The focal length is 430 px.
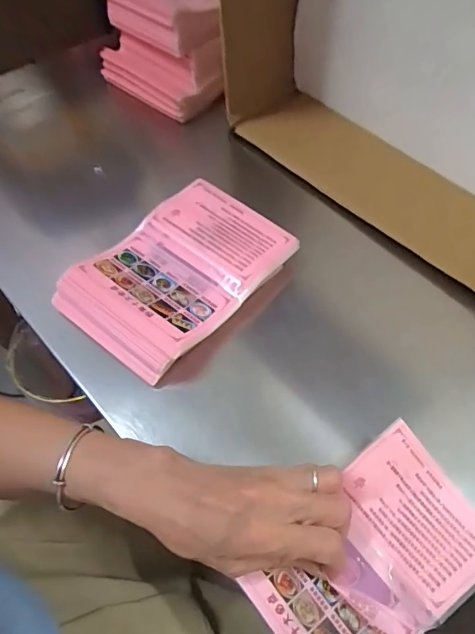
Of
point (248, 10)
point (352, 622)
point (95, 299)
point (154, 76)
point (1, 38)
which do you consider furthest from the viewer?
point (1, 38)

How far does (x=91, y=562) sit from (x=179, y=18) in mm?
573

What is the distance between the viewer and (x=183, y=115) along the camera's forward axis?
533mm

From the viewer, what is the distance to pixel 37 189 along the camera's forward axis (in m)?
0.86

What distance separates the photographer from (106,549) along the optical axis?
436 mm

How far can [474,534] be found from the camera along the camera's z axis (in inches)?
10.70

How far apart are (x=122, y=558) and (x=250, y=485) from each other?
25.8cm

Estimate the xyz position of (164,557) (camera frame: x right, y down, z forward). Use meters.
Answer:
(-0.084, 0.275, 0.474)

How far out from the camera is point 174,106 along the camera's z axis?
52.4 cm

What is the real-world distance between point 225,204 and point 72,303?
0.541 feet

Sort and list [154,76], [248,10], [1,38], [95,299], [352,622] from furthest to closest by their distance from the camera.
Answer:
[1,38]
[154,76]
[248,10]
[95,299]
[352,622]

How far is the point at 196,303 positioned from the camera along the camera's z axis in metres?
0.38

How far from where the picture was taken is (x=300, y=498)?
0.26 m

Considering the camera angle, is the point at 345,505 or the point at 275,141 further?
the point at 275,141

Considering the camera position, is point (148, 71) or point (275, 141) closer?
point (275, 141)

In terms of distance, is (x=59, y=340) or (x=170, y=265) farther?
(x=59, y=340)

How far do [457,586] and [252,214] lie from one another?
0.34 meters

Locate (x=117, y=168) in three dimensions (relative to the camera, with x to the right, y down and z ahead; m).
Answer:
(-0.195, -0.240, 0.788)

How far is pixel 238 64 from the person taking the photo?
23.09 inches

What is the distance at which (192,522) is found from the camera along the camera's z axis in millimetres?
256

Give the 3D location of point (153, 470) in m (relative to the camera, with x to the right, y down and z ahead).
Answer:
(-0.056, 0.103, 0.287)

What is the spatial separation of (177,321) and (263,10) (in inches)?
12.46

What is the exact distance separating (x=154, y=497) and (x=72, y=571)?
225mm
